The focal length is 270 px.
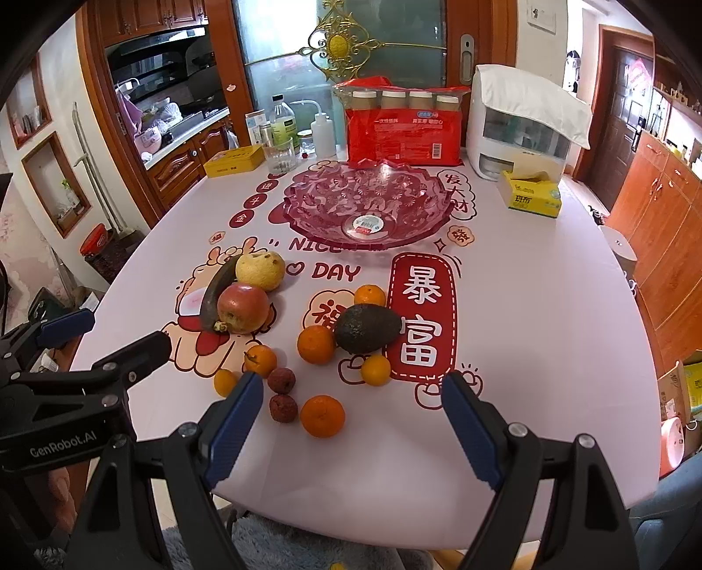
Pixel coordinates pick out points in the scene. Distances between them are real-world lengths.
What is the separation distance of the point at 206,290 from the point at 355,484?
33.5cm

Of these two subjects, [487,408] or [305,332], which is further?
[305,332]

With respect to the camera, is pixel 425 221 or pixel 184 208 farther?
pixel 184 208

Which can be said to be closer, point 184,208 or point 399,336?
point 399,336

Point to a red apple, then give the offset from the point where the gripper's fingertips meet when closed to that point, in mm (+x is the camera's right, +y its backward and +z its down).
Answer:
(242, 307), offset (-135, -180, -29)

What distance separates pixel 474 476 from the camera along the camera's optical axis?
0.220 metres

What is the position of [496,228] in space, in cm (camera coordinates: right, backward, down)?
(27.4, -44.3, -13.9)

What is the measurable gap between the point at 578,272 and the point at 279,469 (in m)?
0.572

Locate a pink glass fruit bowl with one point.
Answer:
(367, 204)

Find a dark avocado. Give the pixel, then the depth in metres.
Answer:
(368, 328), 0.287 metres

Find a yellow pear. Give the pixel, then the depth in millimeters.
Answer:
[259,270], 345 millimeters

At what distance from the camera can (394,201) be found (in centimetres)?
48.7

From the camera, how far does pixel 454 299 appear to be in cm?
35.6

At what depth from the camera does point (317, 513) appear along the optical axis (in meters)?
0.212

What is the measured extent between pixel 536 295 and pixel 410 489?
331 millimetres

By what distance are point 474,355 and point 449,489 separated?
0.165 metres

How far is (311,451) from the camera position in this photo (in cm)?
25.4

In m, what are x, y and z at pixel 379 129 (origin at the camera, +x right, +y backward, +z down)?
(0.063, -0.524, -0.397)

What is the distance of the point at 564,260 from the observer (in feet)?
1.270

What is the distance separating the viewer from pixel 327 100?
0.645 metres

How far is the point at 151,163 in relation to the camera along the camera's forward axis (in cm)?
101.6

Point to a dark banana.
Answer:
[216,289]
